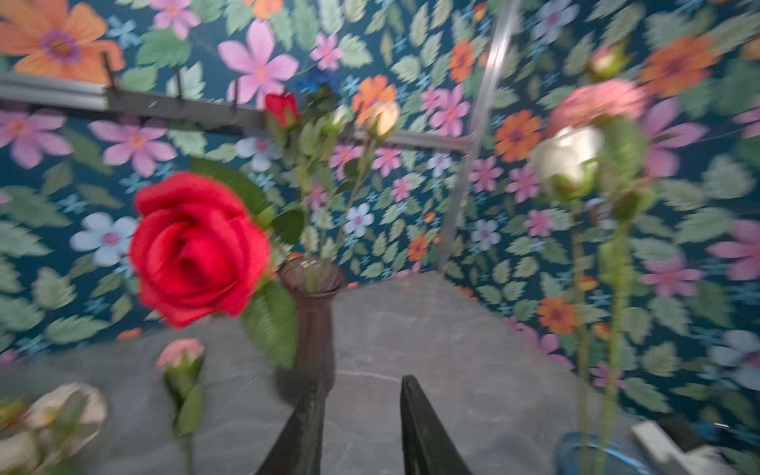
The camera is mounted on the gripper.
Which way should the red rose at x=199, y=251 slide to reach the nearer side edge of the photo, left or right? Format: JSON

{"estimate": "left"}

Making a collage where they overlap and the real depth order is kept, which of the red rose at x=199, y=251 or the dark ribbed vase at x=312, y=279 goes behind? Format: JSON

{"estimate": "the dark ribbed vase"}

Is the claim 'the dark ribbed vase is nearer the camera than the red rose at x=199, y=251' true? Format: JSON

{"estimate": "no"}

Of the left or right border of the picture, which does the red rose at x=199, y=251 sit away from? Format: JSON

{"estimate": "right"}

